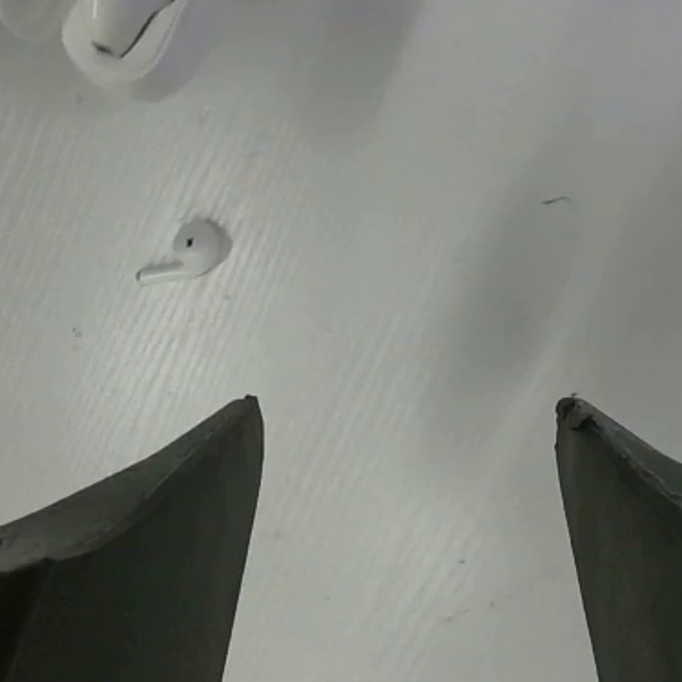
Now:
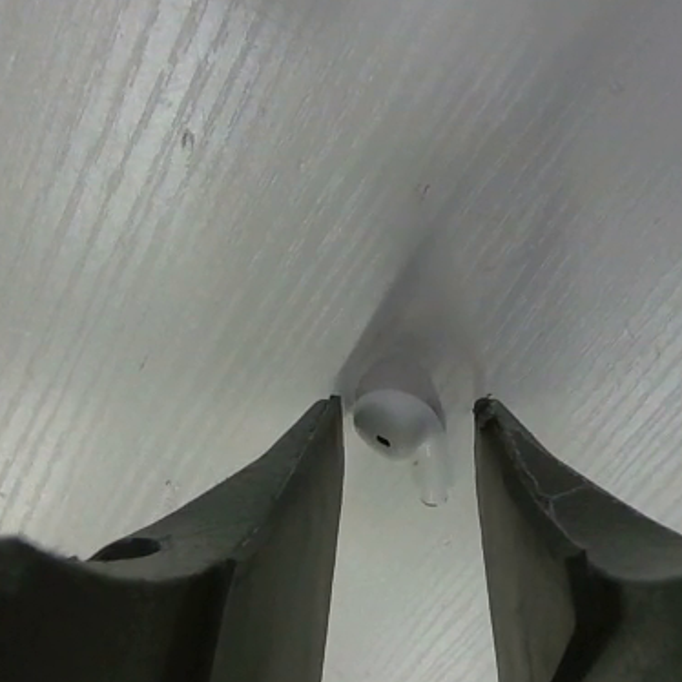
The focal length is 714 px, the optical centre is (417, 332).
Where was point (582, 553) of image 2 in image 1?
on the gripper
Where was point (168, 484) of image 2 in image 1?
[71, 328]
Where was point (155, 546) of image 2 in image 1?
on the gripper
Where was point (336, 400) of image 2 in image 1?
on the gripper
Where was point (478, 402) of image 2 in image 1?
on the gripper
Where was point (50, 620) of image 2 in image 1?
on the gripper
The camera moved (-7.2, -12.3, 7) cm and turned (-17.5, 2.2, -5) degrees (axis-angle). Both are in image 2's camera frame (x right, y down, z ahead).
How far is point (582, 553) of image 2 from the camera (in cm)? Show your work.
In image 1: it moves with the camera, so can't triangulate
Depth ≈ 7.1 cm
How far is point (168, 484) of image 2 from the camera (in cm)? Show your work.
In image 1: (71, 328)
Lens distortion: small
Without the rotation = (71, 328) rotated by (17.5, -2.2, 5) degrees = (27, 65)
Parallax in y = 65 - 484 = -419 px
Pixels from centre = 65 - 332 = -267 px
Depth = (focal length · move down - pixels from centre · move ahead) / parallax = (714 · (-12.3) - (-267) · 7) / (-419) = (-8782.2 - (-1869)) / (-419) = -6913.2 / (-419) = 16.5 cm
